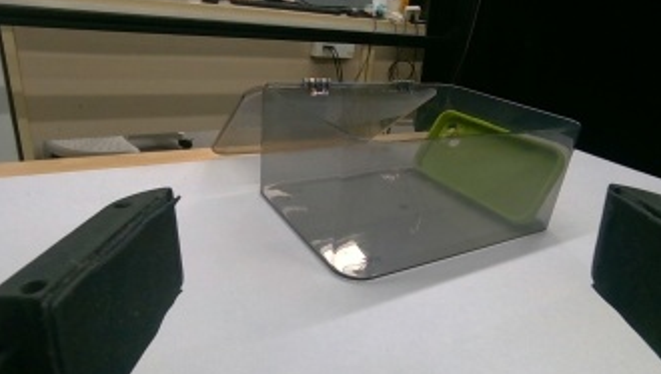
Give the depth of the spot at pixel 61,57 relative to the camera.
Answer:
~120.8 centimetres
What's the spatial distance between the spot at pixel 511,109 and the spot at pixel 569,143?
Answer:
~7.2 centimetres
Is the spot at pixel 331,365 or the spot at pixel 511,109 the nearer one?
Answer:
the spot at pixel 331,365
